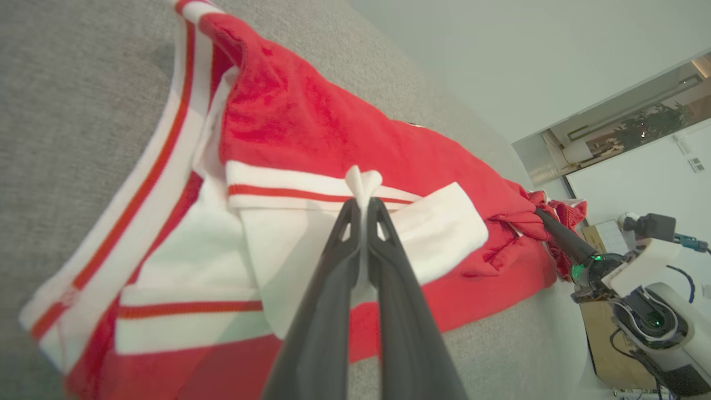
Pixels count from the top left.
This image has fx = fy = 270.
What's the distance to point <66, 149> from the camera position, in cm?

8.7 cm

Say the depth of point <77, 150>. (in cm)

8.9 cm

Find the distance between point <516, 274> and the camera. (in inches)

11.3 in

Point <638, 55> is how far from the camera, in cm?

76.2 cm

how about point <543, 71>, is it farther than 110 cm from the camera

No

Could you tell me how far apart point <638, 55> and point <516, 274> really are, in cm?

96.4 cm

